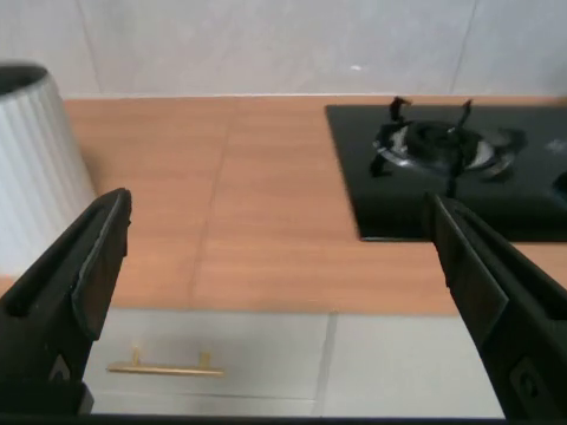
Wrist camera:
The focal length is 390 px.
The distance between the lens and the spot at (509, 218) is 528 mm.
The distance between the lens and the spot at (503, 222) is 521 mm.
The distance between the lens and the spot at (338, 73) is 858 mm.
The distance between the lens and the spot at (336, 254) is 460 mm.
The distance between the lens and the spot at (233, 401) is 567 mm.
